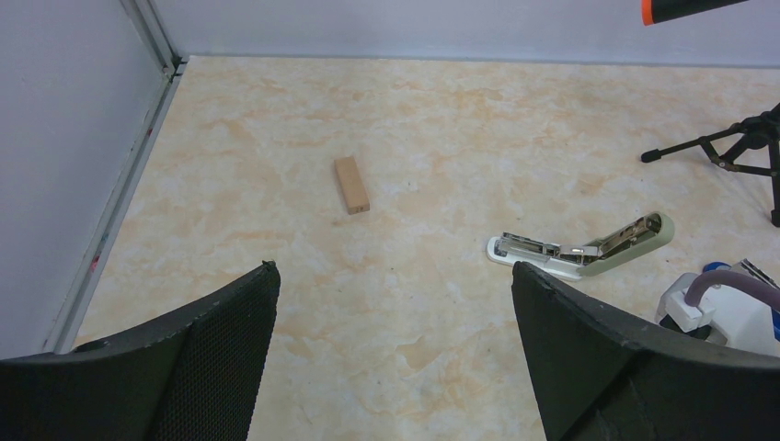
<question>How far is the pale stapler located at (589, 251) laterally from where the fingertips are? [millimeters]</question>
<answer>Right 193 mm.</answer>
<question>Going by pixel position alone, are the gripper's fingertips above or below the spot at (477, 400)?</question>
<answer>Above.</answer>
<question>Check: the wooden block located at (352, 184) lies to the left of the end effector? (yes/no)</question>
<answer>Yes.</answer>
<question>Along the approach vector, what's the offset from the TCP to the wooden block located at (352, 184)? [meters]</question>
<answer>0.255 m.</answer>
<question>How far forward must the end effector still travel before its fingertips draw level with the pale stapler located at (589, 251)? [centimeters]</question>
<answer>15.1 cm.</answer>
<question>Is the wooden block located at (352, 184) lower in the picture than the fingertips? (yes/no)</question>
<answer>No.</answer>
